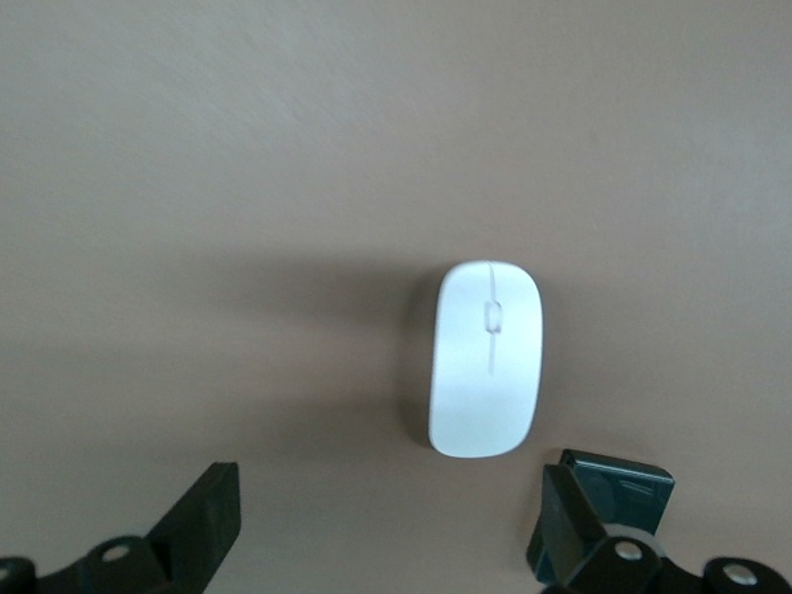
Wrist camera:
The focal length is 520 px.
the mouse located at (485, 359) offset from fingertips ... Right 42 millimetres, up 13 millimetres, forward 107 millimetres
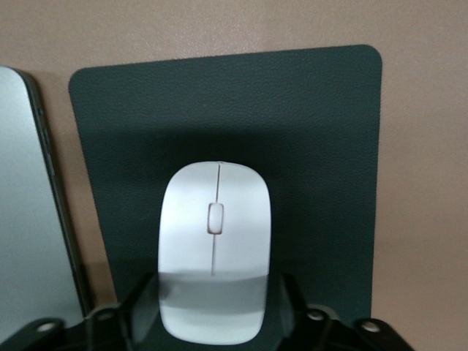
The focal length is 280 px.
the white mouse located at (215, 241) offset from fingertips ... Left 0 millimetres, up 32 millimetres, back 16 millimetres
